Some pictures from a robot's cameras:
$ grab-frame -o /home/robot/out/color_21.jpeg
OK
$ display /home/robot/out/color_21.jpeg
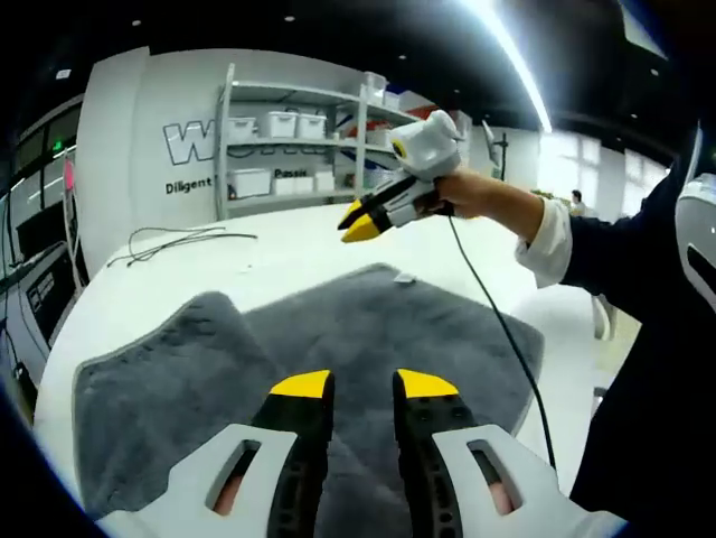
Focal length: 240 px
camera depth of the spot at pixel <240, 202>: 192 cm
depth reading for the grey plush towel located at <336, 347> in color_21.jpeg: 25 cm
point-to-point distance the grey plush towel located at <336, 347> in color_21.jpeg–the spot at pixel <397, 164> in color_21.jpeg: 410 cm
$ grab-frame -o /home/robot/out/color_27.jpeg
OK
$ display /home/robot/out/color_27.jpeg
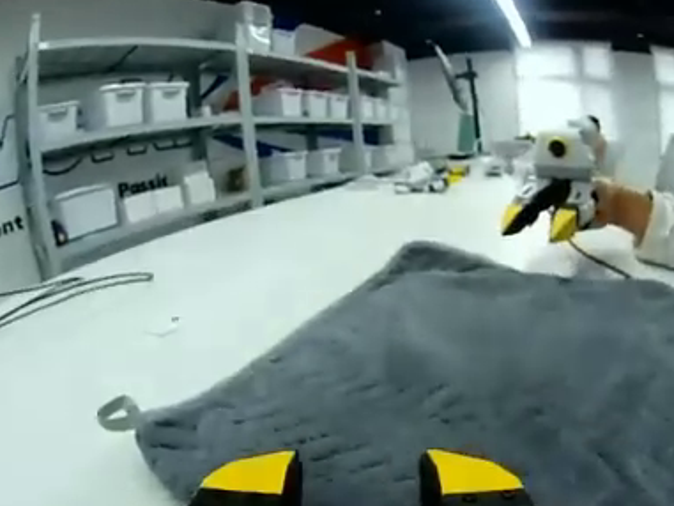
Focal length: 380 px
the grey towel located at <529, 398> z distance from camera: 18 cm
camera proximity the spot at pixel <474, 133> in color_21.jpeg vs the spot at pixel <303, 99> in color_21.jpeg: the spot at pixel <303, 99> in color_21.jpeg
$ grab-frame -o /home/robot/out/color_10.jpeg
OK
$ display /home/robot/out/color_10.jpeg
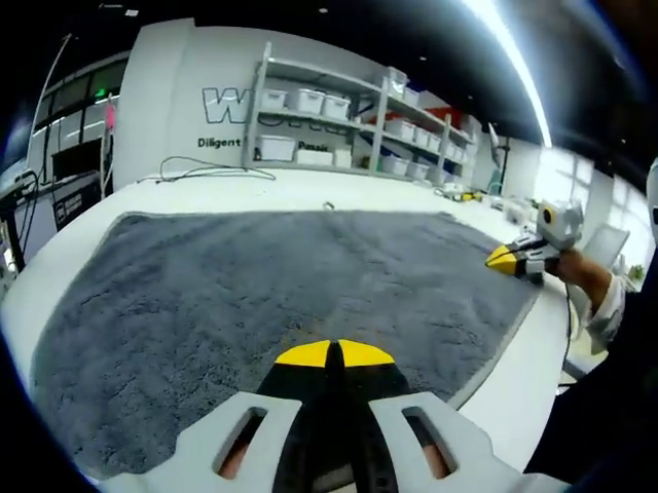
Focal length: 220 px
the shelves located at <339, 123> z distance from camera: 217 cm
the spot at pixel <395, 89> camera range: 230 cm
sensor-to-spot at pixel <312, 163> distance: 253 cm
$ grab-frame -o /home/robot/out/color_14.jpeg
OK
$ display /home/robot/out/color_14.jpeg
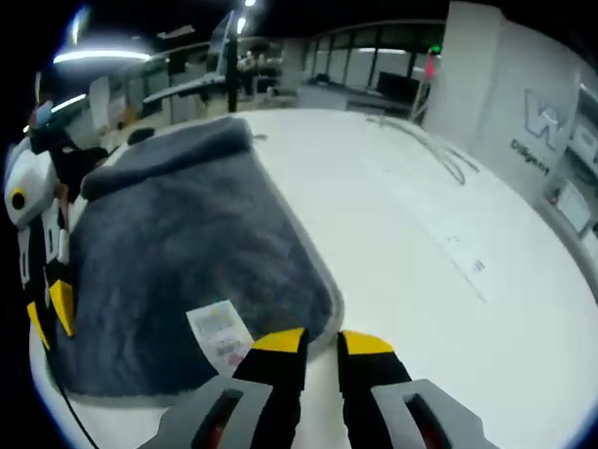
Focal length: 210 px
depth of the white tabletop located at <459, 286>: 15 cm
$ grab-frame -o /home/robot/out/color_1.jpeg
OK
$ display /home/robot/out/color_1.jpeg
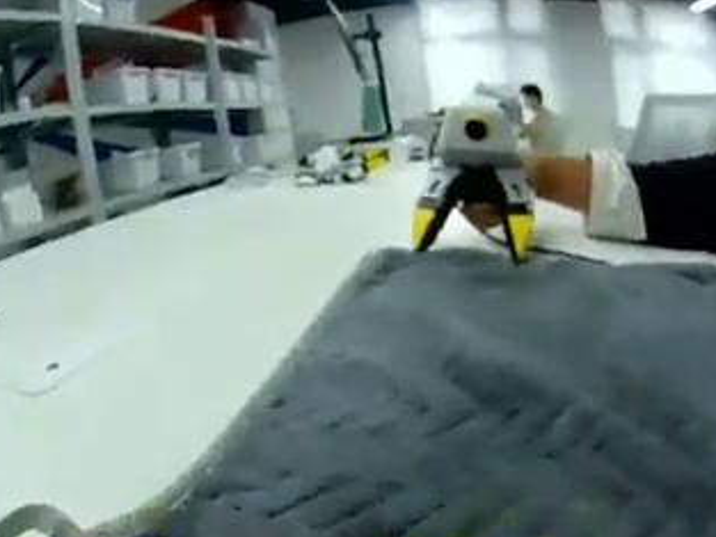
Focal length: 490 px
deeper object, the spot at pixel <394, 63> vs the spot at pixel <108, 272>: the spot at pixel <394, 63>
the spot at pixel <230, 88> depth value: 384 cm
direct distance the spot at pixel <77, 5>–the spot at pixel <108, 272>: 253 cm
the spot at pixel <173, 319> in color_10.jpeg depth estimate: 11 cm
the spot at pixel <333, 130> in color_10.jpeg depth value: 280 cm
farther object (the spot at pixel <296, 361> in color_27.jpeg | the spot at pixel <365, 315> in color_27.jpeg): the spot at pixel <365, 315> in color_27.jpeg
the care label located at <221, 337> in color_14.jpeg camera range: 11 cm
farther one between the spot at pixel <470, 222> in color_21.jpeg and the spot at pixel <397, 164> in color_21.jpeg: the spot at pixel <397, 164> in color_21.jpeg
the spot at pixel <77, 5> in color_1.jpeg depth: 212 cm
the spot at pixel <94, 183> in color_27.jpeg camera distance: 221 cm
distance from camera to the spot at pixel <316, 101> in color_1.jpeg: 574 cm
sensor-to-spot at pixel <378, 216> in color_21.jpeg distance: 29 cm
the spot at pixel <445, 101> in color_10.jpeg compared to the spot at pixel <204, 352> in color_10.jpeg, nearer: the spot at pixel <204, 352> in color_10.jpeg
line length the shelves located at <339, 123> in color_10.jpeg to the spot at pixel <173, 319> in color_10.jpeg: 251 cm
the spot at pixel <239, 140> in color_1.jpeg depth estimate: 425 cm
